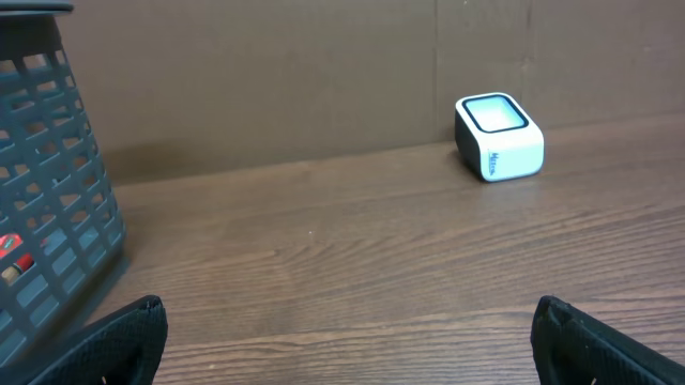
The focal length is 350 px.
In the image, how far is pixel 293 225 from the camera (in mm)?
450

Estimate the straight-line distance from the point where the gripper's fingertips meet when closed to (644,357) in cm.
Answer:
6.5

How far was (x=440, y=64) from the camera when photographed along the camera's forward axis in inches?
21.94

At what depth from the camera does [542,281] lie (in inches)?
12.36

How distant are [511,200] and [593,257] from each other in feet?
0.39

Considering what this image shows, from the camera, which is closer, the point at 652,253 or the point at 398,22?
the point at 652,253

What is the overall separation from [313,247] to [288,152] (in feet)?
0.88

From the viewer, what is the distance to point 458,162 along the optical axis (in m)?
0.54

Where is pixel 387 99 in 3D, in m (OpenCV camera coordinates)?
(0.074, -0.157, 0.584)

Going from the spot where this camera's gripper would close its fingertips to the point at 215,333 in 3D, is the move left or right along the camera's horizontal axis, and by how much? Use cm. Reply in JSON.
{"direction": "left", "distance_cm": 11.5}

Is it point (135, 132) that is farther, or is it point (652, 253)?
point (135, 132)

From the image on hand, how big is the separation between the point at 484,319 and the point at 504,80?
1.428 feet

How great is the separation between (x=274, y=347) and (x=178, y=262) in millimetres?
191

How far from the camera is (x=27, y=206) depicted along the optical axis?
0.899ft

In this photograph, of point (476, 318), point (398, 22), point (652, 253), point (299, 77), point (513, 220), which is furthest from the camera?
point (299, 77)

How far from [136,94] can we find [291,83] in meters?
0.26

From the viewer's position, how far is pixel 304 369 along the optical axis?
0.27m

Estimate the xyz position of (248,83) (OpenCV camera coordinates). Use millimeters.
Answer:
(-155, -179, 566)

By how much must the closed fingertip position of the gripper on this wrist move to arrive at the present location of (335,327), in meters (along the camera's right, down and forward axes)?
(-0.006, 0.082, 0.205)

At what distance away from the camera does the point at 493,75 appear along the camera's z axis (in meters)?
0.57

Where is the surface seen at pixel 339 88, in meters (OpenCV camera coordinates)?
(-0.007, -0.174, 0.572)

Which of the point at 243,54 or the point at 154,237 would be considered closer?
the point at 154,237

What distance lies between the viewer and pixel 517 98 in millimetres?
590

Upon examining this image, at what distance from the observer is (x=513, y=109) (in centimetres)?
48.9

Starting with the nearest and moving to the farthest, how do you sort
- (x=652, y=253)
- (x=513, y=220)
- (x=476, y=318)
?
1. (x=476, y=318)
2. (x=652, y=253)
3. (x=513, y=220)

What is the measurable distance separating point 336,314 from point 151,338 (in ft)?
0.79

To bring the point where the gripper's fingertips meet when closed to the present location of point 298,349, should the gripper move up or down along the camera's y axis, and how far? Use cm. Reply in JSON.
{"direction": "down", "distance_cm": 9.5}
